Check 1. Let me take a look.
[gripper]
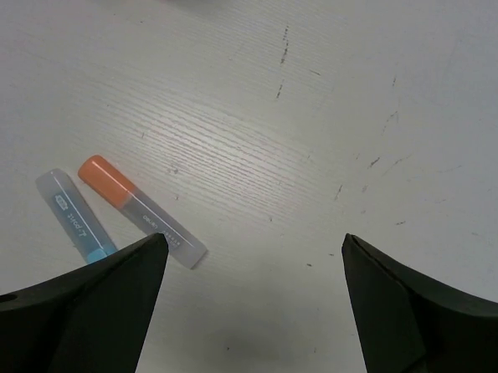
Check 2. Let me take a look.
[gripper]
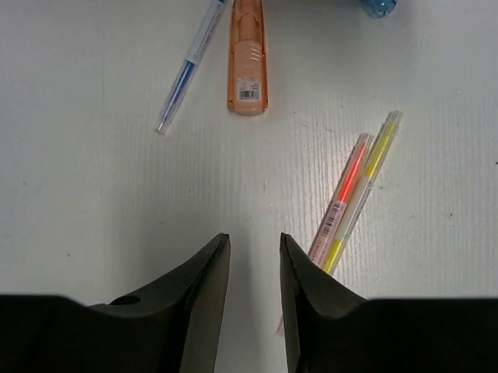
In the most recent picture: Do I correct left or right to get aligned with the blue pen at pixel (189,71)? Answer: Left
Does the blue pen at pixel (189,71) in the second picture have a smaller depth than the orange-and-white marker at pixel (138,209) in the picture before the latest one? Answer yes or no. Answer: Yes
